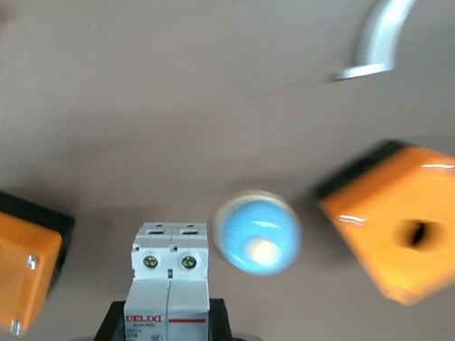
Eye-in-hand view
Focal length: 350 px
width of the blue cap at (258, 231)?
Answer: 74 millimetres.
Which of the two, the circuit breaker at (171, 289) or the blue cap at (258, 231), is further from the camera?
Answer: The blue cap.
